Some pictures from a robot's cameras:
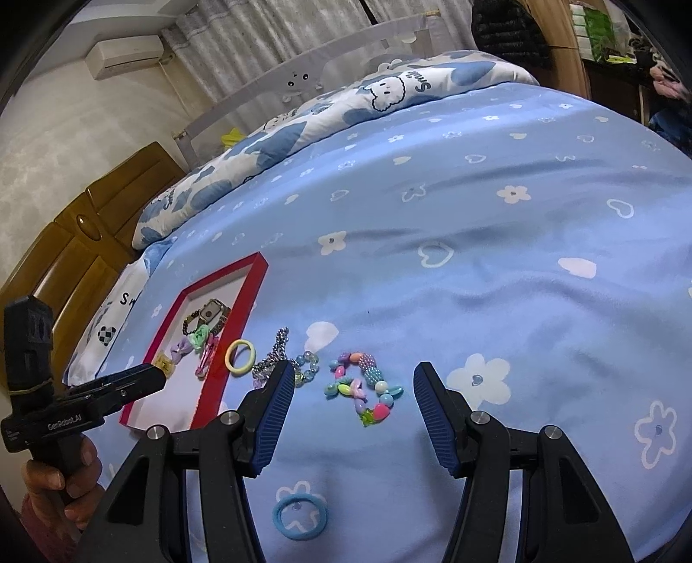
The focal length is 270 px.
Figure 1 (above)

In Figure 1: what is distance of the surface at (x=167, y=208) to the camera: 1024 mm
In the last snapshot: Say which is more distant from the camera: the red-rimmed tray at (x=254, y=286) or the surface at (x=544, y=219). the red-rimmed tray at (x=254, y=286)
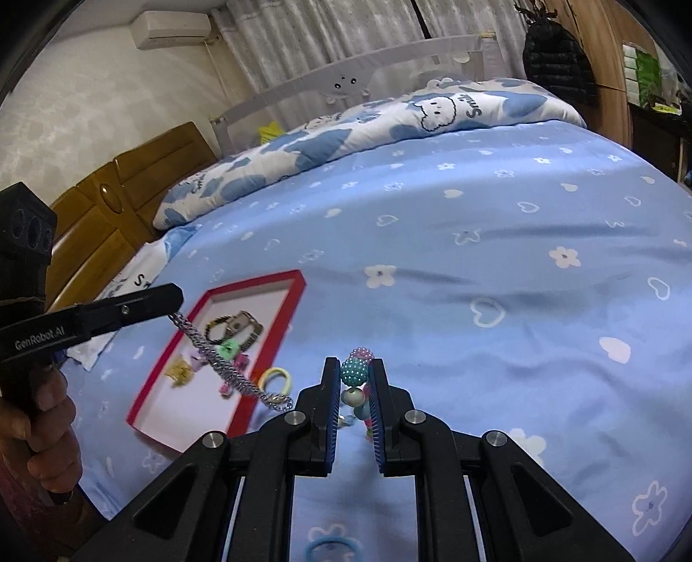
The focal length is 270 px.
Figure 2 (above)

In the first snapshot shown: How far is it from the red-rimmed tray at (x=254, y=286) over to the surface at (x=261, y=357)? 121 mm
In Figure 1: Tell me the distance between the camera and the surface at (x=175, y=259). 710 mm
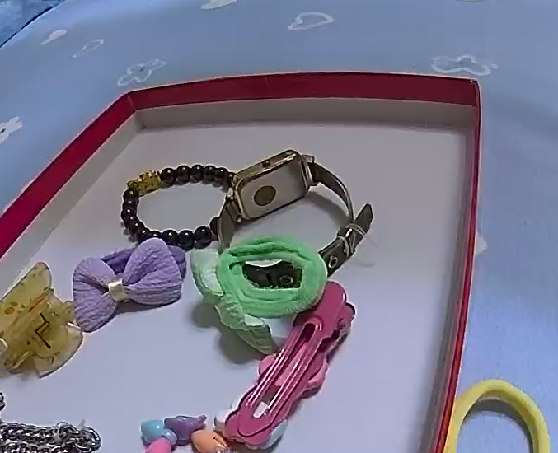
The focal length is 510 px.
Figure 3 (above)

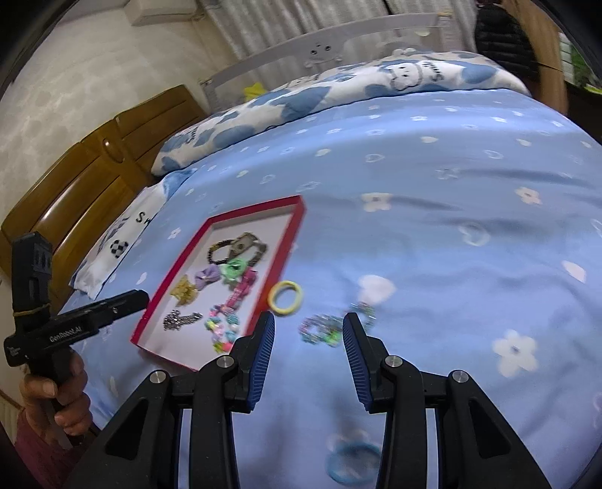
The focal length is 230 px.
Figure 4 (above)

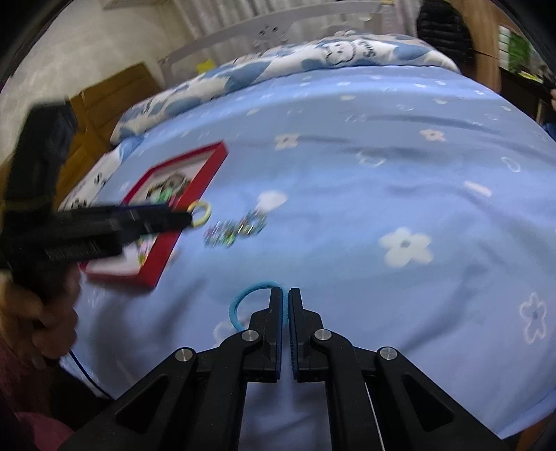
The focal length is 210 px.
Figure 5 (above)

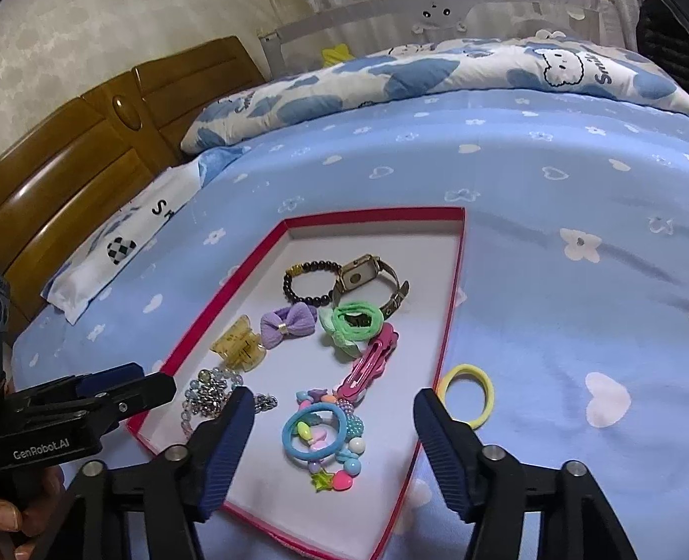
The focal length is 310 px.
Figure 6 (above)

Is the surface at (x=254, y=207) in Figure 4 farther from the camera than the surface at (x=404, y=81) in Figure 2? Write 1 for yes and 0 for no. 0
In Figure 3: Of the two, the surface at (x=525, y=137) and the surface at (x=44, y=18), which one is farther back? the surface at (x=44, y=18)
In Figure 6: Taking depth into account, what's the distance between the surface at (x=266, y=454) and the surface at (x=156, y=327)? 246 mm
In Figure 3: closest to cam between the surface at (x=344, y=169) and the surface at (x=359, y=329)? the surface at (x=359, y=329)
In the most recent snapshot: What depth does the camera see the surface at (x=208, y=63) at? 1127 mm
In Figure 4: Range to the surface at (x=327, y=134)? 581 mm
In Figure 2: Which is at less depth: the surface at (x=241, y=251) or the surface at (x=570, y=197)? the surface at (x=570, y=197)
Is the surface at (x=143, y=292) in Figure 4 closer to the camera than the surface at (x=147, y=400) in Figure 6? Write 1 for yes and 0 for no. 0
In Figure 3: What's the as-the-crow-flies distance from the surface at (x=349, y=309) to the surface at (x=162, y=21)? 429 mm
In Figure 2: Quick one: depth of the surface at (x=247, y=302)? 412 mm
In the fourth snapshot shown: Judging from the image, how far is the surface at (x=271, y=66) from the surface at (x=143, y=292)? 1673 mm
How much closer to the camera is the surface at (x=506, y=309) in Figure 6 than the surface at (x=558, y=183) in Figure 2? 167 mm
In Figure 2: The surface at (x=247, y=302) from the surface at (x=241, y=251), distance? 218 mm
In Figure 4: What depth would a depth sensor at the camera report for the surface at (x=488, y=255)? 184 mm
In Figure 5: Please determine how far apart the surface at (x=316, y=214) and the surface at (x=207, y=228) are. 122 mm
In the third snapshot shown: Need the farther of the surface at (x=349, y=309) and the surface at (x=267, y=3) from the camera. the surface at (x=267, y=3)
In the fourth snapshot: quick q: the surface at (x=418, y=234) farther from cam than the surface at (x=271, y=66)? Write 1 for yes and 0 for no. 0
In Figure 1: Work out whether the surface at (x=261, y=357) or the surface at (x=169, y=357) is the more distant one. the surface at (x=169, y=357)
